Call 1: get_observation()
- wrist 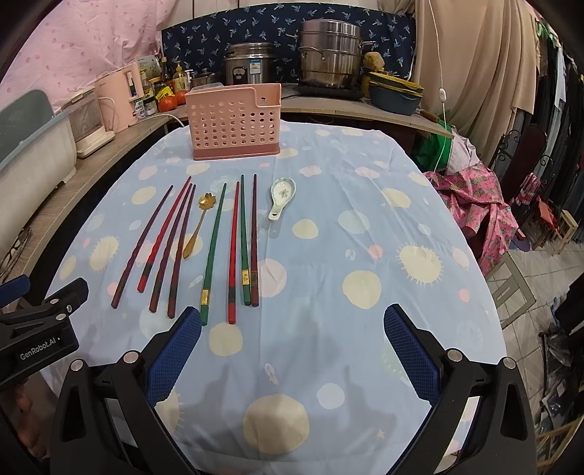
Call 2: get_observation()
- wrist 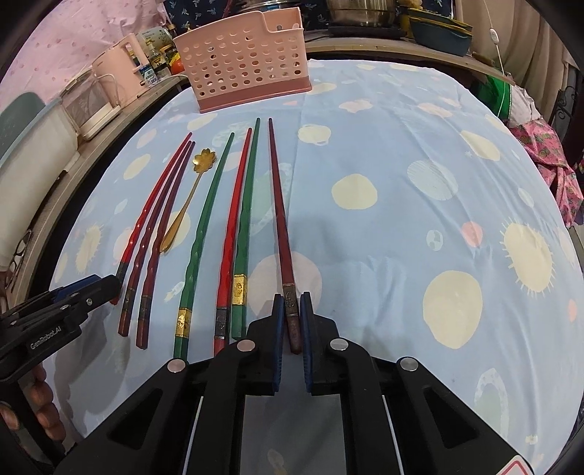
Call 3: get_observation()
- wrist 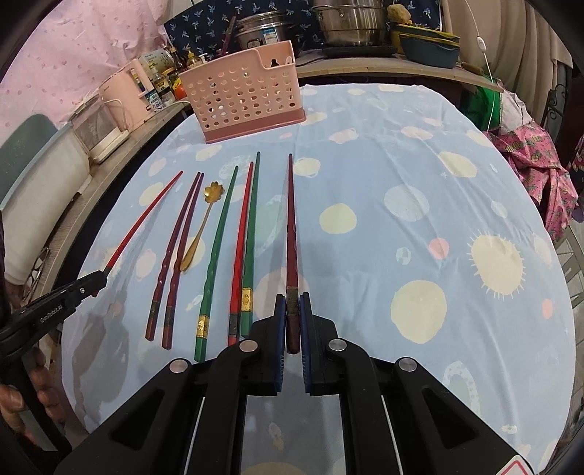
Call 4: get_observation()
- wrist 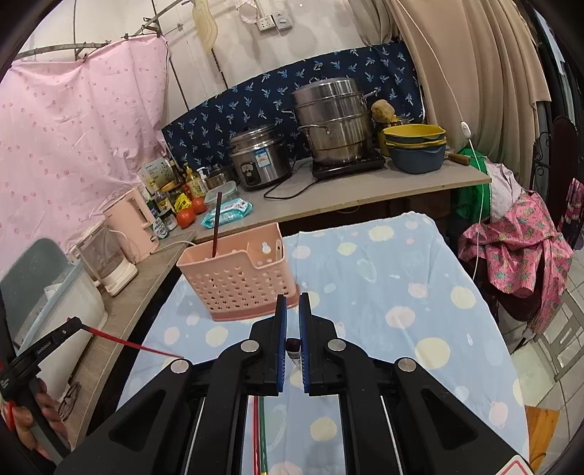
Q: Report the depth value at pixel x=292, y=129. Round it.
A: 106cm
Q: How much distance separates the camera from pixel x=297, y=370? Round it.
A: 29cm
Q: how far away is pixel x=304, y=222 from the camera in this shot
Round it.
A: 69cm
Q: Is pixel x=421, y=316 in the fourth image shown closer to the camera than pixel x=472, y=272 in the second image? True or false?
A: false
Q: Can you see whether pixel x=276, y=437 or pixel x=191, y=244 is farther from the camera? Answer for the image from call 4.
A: pixel x=191, y=244
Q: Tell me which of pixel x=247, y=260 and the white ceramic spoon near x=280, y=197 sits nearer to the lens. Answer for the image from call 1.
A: pixel x=247, y=260
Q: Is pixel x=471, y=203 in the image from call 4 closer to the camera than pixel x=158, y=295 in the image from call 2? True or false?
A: false
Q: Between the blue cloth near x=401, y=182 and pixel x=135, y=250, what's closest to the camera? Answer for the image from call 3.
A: the blue cloth near x=401, y=182
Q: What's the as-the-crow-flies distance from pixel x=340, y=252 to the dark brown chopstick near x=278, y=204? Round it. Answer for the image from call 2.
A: 6cm
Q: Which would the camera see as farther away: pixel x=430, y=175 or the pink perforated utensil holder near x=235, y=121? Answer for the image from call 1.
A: pixel x=430, y=175
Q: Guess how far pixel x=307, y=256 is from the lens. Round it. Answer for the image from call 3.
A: 19cm
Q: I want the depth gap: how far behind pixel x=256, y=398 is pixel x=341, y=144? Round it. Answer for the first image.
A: 34cm
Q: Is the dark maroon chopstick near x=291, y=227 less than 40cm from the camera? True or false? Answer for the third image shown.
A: true
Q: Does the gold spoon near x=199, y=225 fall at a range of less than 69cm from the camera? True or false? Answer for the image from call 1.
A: true
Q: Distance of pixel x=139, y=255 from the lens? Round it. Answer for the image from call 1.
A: 25cm
